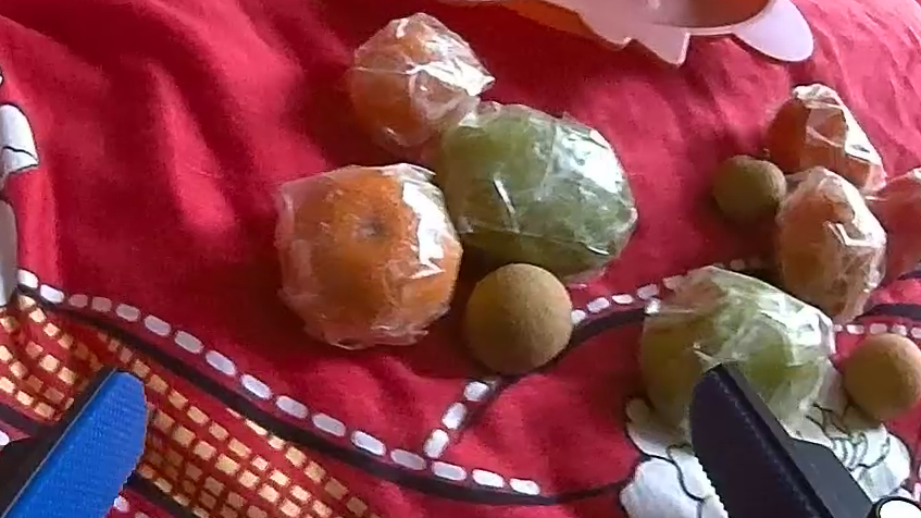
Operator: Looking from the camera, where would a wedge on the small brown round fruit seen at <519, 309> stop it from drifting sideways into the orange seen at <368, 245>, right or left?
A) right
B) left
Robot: B
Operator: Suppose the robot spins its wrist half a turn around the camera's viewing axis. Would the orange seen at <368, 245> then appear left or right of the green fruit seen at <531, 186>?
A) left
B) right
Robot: B
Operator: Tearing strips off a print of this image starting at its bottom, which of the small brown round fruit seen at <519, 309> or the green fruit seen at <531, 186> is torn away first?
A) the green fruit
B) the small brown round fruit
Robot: B
